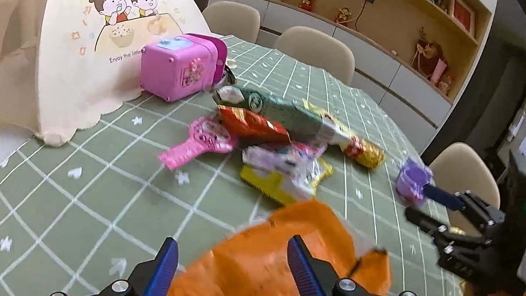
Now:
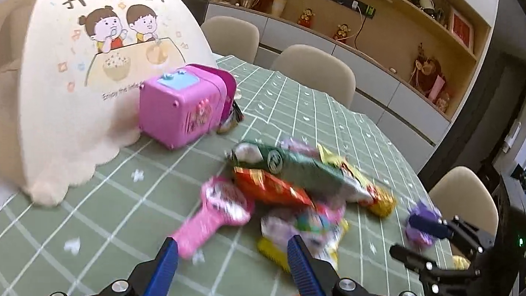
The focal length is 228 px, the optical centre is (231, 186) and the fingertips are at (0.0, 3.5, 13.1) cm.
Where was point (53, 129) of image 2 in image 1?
[66, 85]
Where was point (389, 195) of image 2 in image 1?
[375, 148]
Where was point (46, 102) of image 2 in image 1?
[60, 63]
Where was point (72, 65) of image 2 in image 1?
[84, 34]
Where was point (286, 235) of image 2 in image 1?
[263, 160]
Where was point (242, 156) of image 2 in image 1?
[225, 97]
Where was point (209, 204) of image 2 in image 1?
[196, 136]
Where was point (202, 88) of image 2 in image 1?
[195, 49]
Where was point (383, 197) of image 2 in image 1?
[369, 148]
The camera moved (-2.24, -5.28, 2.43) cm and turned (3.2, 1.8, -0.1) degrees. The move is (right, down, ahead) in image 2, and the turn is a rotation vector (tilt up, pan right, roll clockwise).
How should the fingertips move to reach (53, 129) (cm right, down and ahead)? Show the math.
In image 1: (66, 85)
Lens distortion: too large to triangulate
Depth by eye ≈ 17.5 cm
Right of the camera ≈ -18.2 cm
Down from the camera ≈ -5.8 cm
From the fingertips = (right, down, depth) - fingertips = (-18.2, -5.8, 17.5) - (0.0, 3.5, 13.1) = (-18.2, -9.3, 4.4) cm
Between the fingers? no
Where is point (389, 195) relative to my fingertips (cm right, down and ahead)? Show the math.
In image 1: (375, 148)
Lens distortion: too large to triangulate
Depth by eye ≈ 27.1 cm
Right of the camera ≈ 22.8 cm
Down from the camera ≈ 1.3 cm
From the fingertips = (right, down, depth) - fingertips = (22.8, 1.3, 27.1) - (0.0, 3.5, 13.1) = (22.8, -2.2, 14.0) cm
Between the fingers? no
